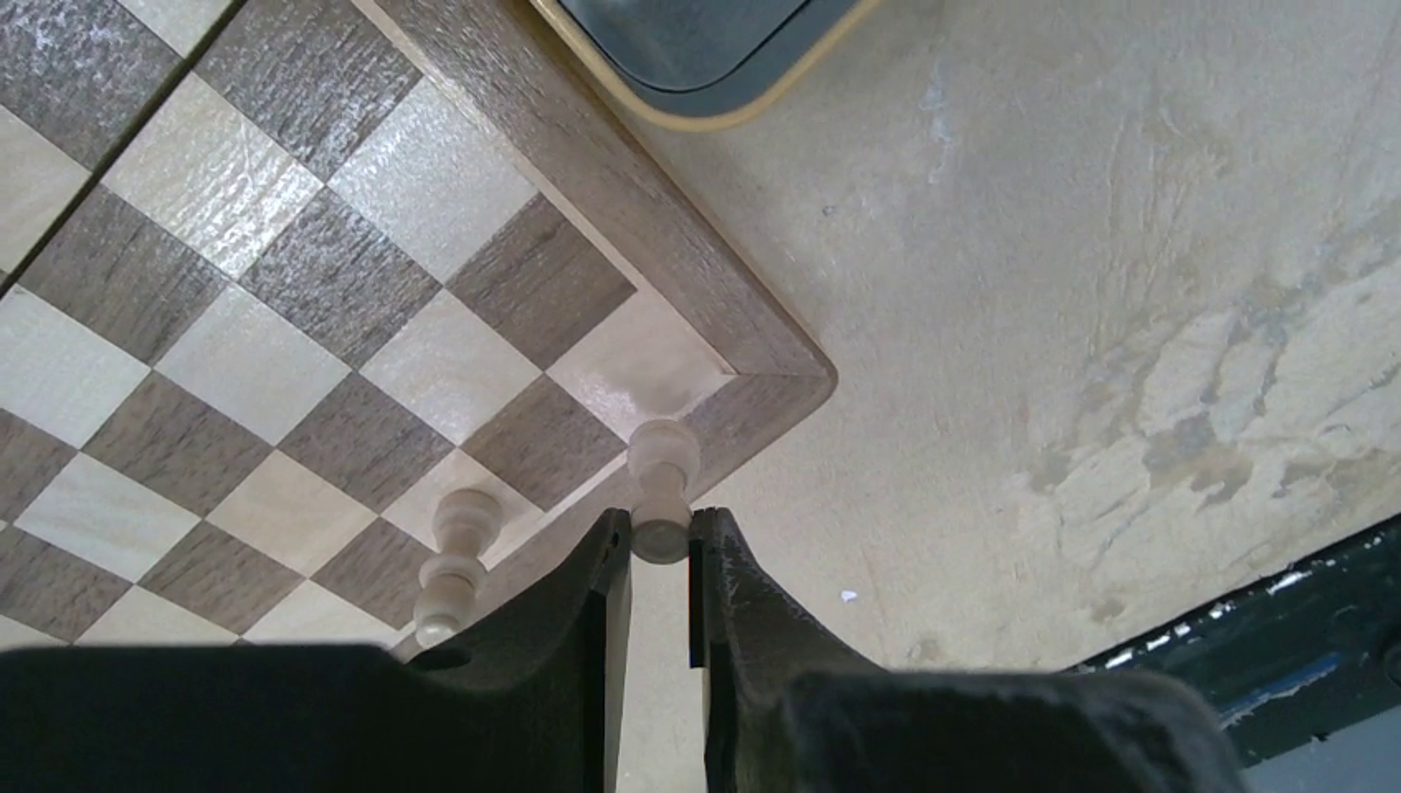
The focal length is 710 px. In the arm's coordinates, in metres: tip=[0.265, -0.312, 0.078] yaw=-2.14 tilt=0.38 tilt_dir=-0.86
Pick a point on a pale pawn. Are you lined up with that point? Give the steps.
Pale pawn: pixel (663, 471)
Going straight down, the gripper lands at: (671, 499)
Offset right in the picture ≈ -0.002 m
Offset up in the picture ≈ 0.003 m
Picture right, in the arm's axes = (cos(yaw), sin(yaw)) = (cos(-2.14), sin(-2.14)) = (-0.539, -0.842)
Picture up, in the arm's axes = (-sin(yaw), cos(yaw)) = (0.842, -0.539)
Move = offset right × picture right + offset up × picture up = -0.002 × (-0.539, -0.842) + 0.003 × (0.842, -0.539) = (0.004, 0.000) m
New position = tip + move = (0.265, -0.312) + (0.004, 0.000) = (0.269, -0.312) m
Length of the move = √(0.004² + 0.000²) = 0.004 m
Lined up (within 0.02 m)? 0.004 < 0.02, so yes
